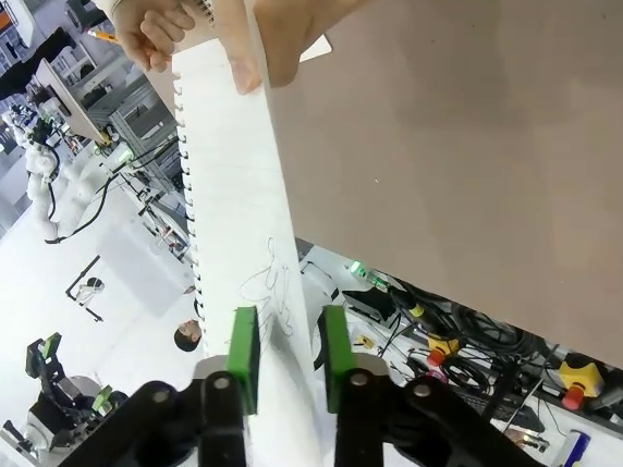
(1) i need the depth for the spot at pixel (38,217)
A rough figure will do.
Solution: 194 cm
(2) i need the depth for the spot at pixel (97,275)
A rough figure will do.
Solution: 246 cm
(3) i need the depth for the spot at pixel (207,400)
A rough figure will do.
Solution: 9 cm
